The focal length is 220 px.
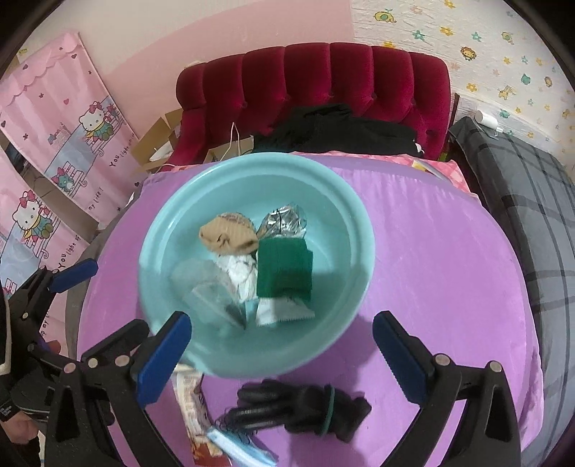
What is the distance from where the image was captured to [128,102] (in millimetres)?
884

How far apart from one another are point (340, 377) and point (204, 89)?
43.46 inches

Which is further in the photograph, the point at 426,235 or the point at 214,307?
the point at 426,235

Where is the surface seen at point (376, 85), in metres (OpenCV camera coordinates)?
(0.370, -0.653, 0.643)

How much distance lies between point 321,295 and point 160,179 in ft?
1.402

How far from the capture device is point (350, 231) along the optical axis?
226 millimetres

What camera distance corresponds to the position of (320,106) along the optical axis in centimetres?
65.0

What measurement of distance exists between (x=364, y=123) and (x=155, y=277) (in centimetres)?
83.6

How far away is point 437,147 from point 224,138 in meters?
0.988

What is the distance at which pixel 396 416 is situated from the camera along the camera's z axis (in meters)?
0.180

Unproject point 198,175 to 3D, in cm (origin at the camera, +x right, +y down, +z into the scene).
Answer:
(-11.9, -10.3, 28.1)

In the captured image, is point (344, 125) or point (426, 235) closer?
point (426, 235)

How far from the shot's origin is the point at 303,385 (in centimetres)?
20.7

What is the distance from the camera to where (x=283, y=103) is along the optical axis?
0.774 meters

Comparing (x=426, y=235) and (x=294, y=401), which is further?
(x=426, y=235)

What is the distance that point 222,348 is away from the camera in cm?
20.6

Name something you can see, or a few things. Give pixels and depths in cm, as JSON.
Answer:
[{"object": "red tufted headboard", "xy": [313, 79], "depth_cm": 68.1}, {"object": "teal basin", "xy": [345, 201], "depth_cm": 23.3}, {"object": "printed packet", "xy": [191, 395], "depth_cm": 21.1}]

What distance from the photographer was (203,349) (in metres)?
0.190
